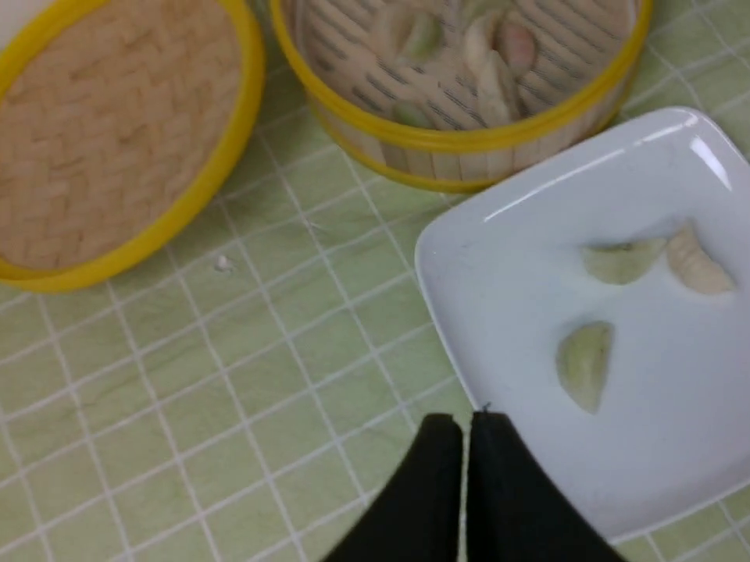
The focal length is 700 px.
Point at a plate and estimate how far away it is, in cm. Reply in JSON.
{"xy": [745, 368], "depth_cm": 44.4}
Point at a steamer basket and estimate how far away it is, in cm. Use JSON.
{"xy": [457, 158], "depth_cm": 45.5}
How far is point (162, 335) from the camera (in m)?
0.48
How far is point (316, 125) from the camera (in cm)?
52.5
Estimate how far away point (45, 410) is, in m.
0.47
